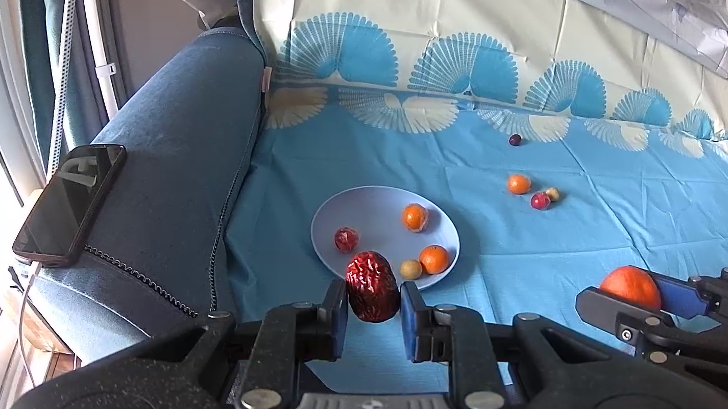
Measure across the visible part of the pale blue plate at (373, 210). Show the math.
Actual size: about 20.2 cm
Opposite edges: (311, 224), (459, 246)
Apparent size = sqrt((459 - 311)^2 + (246 - 224)^2) = 150 px
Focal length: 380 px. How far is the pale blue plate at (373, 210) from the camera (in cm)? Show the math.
Depth = focal length * actual size / apparent size = 380 * 20.2 / 150 = 51.2 cm
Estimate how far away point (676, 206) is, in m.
0.656
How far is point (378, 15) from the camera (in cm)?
74.3
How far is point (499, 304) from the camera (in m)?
0.452
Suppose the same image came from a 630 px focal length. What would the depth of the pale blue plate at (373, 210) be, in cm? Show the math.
Depth = focal length * actual size / apparent size = 630 * 20.2 / 150 = 84.8 cm
